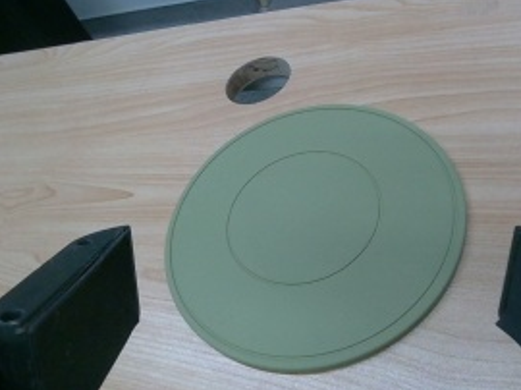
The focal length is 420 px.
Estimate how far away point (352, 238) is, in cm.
20.4
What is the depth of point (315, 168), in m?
0.23
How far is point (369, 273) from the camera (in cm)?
19.2
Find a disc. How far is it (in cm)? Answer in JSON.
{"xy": [315, 238], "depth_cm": 21.1}
